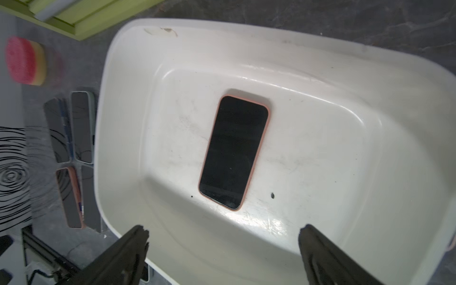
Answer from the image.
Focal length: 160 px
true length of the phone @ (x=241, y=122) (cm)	14.9
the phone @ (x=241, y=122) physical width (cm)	7.2
